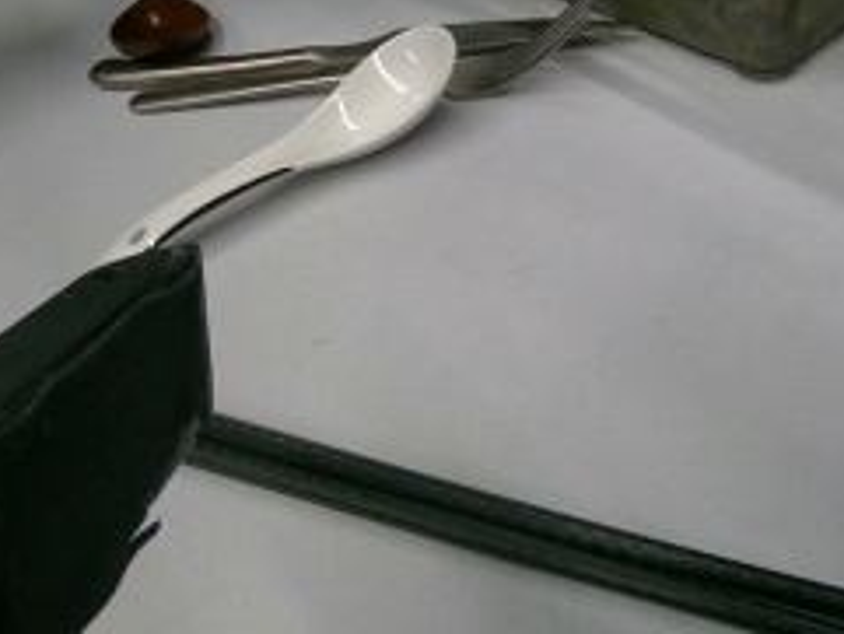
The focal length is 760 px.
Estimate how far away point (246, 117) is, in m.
0.285
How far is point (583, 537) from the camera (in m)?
0.146
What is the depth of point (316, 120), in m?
0.250
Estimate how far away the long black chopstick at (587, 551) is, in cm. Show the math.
Real size ~ 1.0 cm
Opposite edges: (580, 579), (595, 525)
Apparent size = sqrt((595 - 580)**2 + (579 - 525)**2) = 56 px
Depth = focal length * real size / apparent size = 760 * 1.0 / 56 = 13.6 cm
